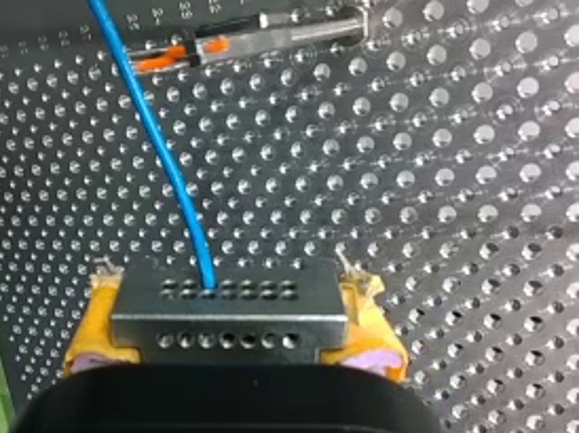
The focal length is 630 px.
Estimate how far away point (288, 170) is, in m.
0.375
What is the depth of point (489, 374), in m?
0.356
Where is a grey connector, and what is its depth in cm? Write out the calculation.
Position in the image: (225, 307)
Opposite edges: (113, 310), (343, 310)
Size in pixels = 343 - 113 = 230 px
Physical size: about 4.2 cm
Distance from the camera = focal length * physical size / size in pixels = 630 * 4.2 / 230 = 11.5 cm
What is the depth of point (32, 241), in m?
0.516
